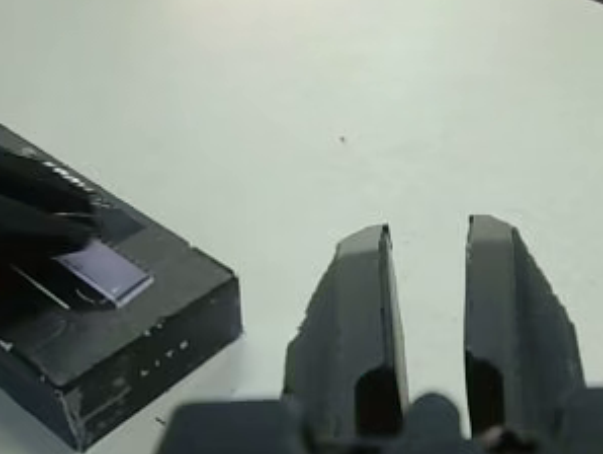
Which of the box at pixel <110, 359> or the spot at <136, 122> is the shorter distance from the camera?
It's the box at pixel <110, 359>.

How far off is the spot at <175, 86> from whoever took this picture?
Estimated at 32.4 cm.

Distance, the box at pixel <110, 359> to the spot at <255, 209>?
About 9.9 cm apart.

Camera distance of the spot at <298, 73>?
Depth: 34.8 cm.

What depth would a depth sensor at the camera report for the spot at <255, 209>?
24.6 cm from the camera.

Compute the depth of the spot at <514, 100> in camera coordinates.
The camera is 34.4 cm from the spot at <514, 100>.

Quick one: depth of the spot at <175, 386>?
It's about 17.9 cm away.

